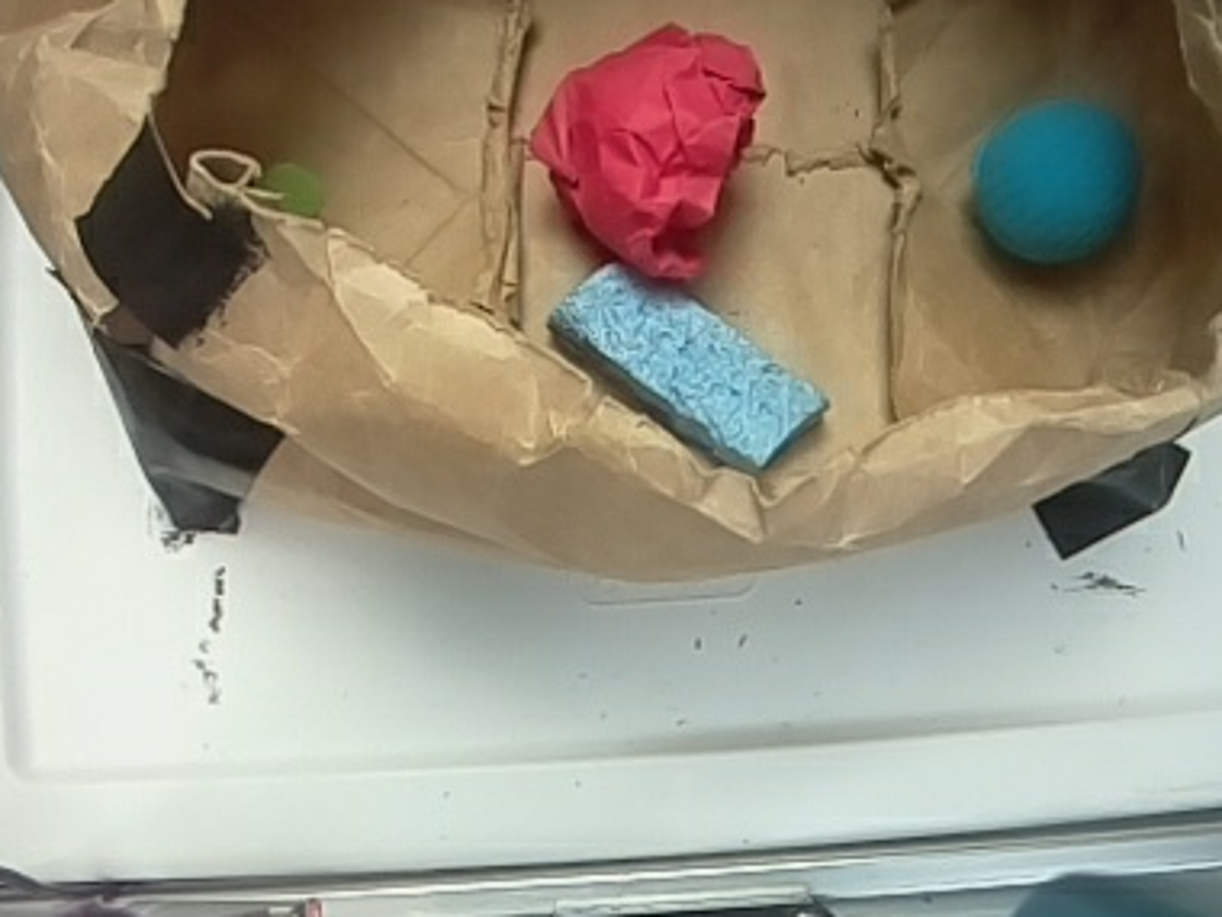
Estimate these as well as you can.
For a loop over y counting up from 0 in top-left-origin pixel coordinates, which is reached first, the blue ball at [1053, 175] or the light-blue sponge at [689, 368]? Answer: the blue ball
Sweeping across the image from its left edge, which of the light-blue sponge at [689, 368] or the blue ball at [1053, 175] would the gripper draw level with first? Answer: the light-blue sponge
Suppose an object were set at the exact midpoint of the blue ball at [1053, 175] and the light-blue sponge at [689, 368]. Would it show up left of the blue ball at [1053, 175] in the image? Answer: yes
